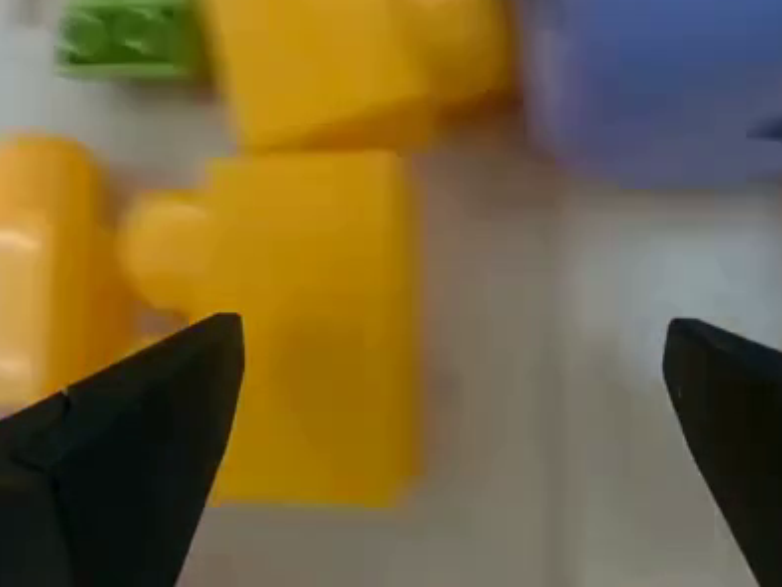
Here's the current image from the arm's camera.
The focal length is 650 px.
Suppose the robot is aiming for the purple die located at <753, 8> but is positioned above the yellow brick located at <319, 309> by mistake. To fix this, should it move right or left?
right
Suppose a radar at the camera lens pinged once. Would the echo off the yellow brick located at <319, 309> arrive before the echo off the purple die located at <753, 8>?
no
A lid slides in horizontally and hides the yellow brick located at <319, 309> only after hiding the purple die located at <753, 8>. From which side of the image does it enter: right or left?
right
